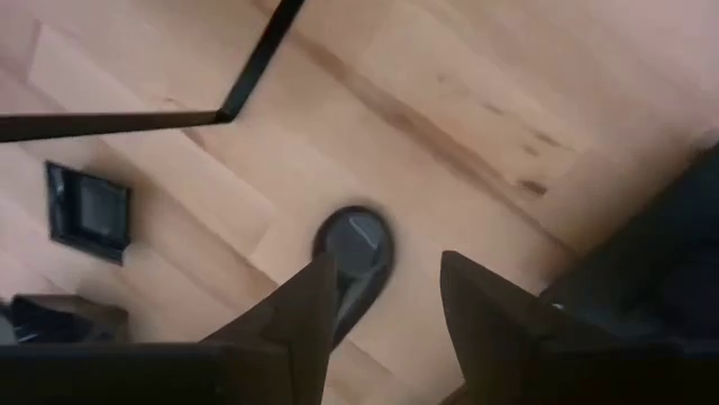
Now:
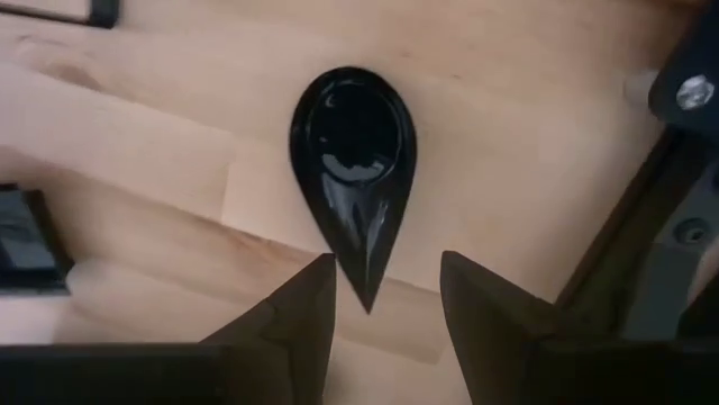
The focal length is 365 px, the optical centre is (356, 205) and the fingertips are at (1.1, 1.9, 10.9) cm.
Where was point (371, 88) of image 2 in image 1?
[379, 228]
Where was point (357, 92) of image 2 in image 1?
[368, 225]
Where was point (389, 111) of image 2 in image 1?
[381, 243]
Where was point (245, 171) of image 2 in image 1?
[278, 234]
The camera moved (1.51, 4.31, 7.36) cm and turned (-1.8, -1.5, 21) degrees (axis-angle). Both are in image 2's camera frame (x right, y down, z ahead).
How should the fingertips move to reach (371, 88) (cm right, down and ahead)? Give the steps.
Same point in image 1: (379, 228)
Lens distortion: small
With the camera's turn undone = (379, 228) rotated by (1.8, 1.5, -21) degrees = (393, 205)
Disparity in y = 205 - 88 = 117 px
Pixels from centre = 205 - 205 = 0 px
Depth = (focal length * move down - pixels from centre * move ahead) / disparity = (365 * 4.31 - 0 * 7.36) / 117 = (1573.15 - 0) / 117 = 1573.15 / 117 = 13.4 cm
Right of the camera = (x - centre x) * depth / focal length = (371 - 356) * 13.4 / 365 = 0.6 cm
Down from the camera = (y - centre y) * depth / focal length = (88 - 205) * 13.4 / 365 = -4.3 cm
Offset = (right, down, depth) - fingertips = (0.6, -4.3, 13.4) - (1.1, 1.9, 10.9) = (-0.5, -6.2, 2.5) cm
Would closing now pinch that exact spot? no
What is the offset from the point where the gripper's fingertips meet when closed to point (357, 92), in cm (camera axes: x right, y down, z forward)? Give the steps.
Same point in image 1: (368, 225)
Lens distortion: small
With the camera's turn undone = (368, 225) rotated by (1.8, 1.5, -21) degrees = (382, 206)
Disparity in y = 206 - 92 = 114 px
Pixels from centre = 206 - 205 = 1 px
Depth = (focal length * move down - pixels from centre * move ahead) / disparity = (365 * 4.31 - 1 * 7.36) / 114 = (1573.15 - 7.36) / 114 = 1565.79 / 114 = 13.7 cm
Right of the camera = (x - centre x) * depth / focal length = (357 - 356) * 13.7 / 365 = 0.0 cm
Down from the camera = (y - centre y) * depth / focal length = (92 - 205) * 13.7 / 365 = -4.2 cm
Offset = (right, down, depth) - fingertips = (0.0, -4.2, 13.7) - (1.1, 1.9, 10.9) = (-1.1, -6.1, 2.8) cm
Would closing now pinch that exact spot? no
